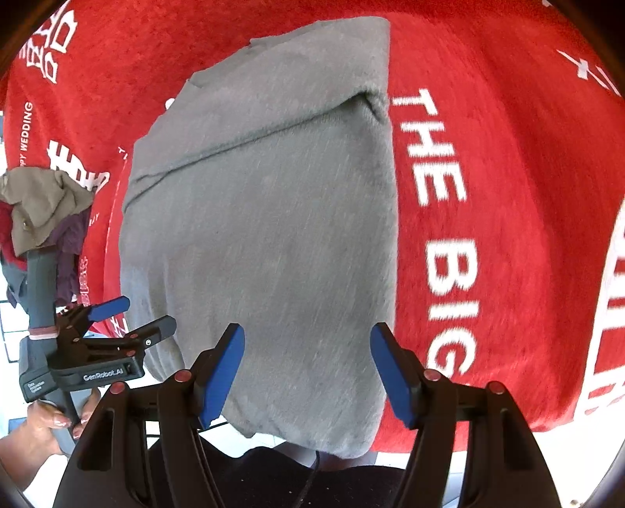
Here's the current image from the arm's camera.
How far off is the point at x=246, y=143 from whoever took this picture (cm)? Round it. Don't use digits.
Twenty centimetres

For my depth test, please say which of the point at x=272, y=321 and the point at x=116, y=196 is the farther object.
The point at x=116, y=196

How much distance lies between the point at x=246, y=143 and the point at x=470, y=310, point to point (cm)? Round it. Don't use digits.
Twenty-two centimetres

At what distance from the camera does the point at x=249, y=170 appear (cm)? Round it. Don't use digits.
Nineteen centimetres

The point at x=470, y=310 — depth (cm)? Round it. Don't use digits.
Twelve centimetres

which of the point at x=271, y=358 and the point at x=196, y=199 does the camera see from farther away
The point at x=196, y=199

